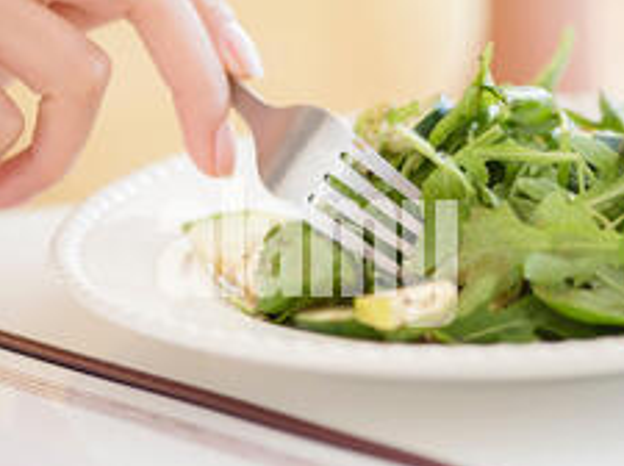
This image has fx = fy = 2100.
the silver fork at (334, 181) → the spot at pixel (325, 453) length (millimeters)	115
the silver fork at (334, 181) depth (millimeters)	643
depth reading for the salad (millimeters)	609
distance from camera to the white plate (millimeters)	627
the salad at (520, 226) to the white plate at (195, 317) straight line (millimeters)	101
range to the avocado slice at (409, 306) (millimeters)	600
distance camera to the spot at pixel (325, 453) (millimeters)	557
the spot at pixel (112, 398) distance from lens (millimeters)	608
